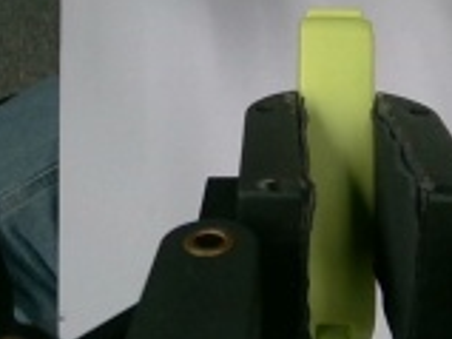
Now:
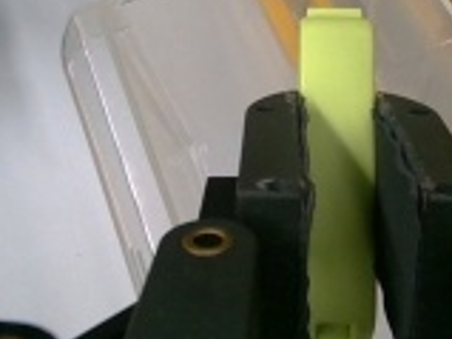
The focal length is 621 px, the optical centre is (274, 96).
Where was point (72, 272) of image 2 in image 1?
hidden
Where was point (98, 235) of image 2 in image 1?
hidden
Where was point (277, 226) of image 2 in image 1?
on the gripper
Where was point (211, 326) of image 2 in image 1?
on the gripper
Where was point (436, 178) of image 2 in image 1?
on the gripper
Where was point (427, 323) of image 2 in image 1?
on the gripper
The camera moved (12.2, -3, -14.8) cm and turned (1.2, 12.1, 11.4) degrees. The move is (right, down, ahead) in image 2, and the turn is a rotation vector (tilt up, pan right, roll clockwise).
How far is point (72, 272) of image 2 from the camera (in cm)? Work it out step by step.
In image 1: hidden, so can't triangulate
Estimated depth ≈ 40.3 cm
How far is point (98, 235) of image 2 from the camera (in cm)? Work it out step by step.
In image 1: hidden, so can't triangulate
Estimated depth ≈ 41.5 cm
